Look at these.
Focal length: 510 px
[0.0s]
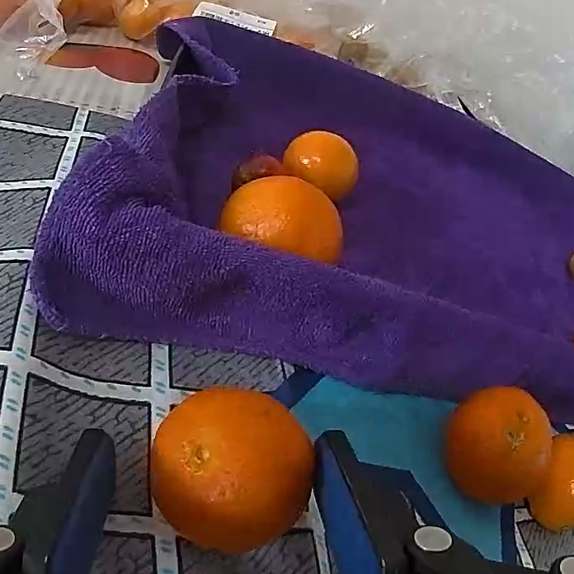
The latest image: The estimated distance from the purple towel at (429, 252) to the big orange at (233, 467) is 16.8 cm.
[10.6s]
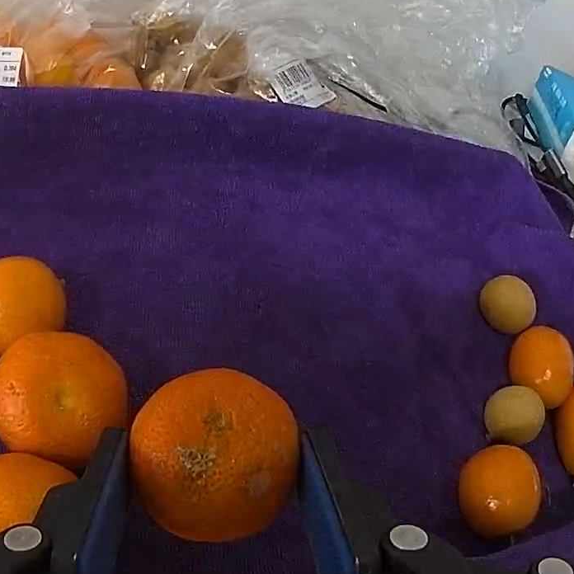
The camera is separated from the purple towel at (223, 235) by 21.0 cm.
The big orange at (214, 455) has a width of 3.7 cm.
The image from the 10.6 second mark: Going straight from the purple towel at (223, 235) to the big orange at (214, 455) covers 12.5 cm.
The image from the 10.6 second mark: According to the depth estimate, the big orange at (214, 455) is 10.1 cm from the camera.
